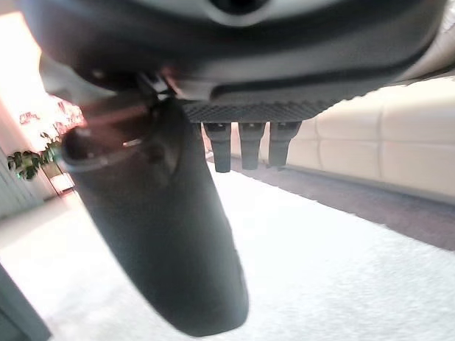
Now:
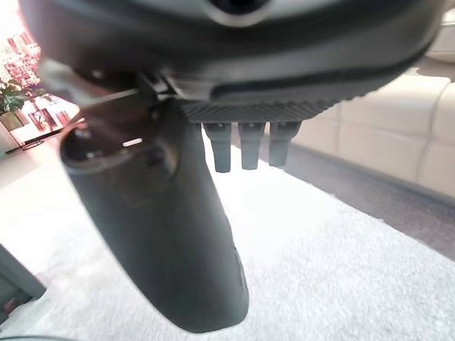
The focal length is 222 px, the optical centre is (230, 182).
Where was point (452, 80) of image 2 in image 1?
out of view
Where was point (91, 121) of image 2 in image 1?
on the gripper
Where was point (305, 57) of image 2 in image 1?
on the gripper
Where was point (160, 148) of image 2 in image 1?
on the gripper
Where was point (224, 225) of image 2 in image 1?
on the gripper
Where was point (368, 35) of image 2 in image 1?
on the gripper
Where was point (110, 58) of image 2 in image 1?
on the gripper
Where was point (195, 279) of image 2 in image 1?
on the gripper
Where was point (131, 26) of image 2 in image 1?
on the gripper
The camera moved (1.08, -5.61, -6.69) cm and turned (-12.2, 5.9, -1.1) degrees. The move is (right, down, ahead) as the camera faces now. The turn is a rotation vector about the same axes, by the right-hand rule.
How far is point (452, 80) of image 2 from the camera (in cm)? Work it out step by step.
Match in image 1: out of view, so can't triangulate
Depth by eye ~ 48.7 cm
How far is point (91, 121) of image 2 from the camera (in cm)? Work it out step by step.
Match in image 1: it moves with the camera, so can't triangulate
Depth by eye ~ 5.5 cm
